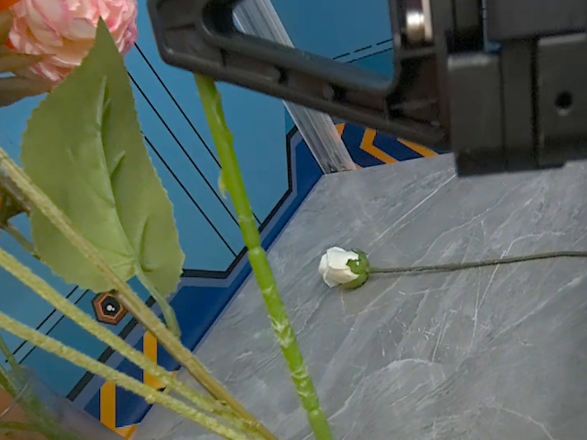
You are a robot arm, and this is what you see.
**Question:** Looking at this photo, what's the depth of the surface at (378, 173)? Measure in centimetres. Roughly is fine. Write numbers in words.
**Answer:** Ninety centimetres

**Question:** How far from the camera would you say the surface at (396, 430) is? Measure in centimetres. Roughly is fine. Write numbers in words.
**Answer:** Forty-nine centimetres

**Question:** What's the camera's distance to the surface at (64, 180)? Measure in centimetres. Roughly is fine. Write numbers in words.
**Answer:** Twenty-two centimetres

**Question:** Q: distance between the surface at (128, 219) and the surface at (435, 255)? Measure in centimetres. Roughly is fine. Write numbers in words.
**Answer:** Forty-eight centimetres

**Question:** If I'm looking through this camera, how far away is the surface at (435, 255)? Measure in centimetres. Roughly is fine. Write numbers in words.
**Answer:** Sixty-five centimetres

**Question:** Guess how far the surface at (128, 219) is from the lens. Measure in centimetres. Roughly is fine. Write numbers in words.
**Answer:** Twenty-four centimetres

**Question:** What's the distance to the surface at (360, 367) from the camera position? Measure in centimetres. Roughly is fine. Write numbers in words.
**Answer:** Fifty-eight centimetres

